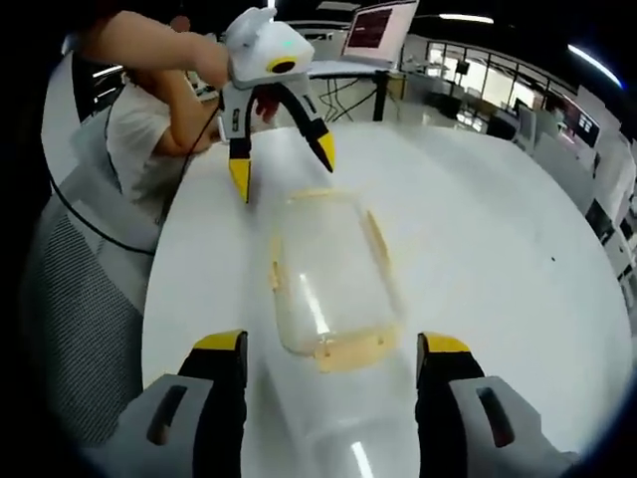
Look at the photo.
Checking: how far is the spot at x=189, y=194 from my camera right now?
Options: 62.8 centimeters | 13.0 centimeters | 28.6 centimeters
28.6 centimeters
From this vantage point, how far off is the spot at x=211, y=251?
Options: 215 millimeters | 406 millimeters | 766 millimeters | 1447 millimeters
215 millimeters
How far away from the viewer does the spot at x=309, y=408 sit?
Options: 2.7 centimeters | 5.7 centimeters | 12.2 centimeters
12.2 centimeters
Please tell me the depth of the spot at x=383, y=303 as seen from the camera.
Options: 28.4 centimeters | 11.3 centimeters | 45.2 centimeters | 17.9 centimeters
17.9 centimeters
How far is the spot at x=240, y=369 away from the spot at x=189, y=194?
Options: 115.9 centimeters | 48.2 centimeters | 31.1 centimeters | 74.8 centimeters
31.1 centimeters
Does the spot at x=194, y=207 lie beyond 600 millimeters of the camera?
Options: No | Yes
No
